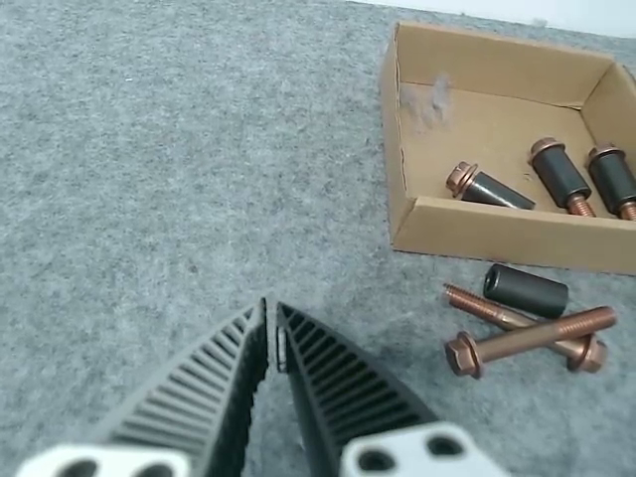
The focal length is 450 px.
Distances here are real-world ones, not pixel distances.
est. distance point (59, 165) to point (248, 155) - 0.093 metres
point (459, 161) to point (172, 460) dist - 0.249 metres
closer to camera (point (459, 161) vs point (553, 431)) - Point (553, 431)
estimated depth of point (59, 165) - 0.223 metres
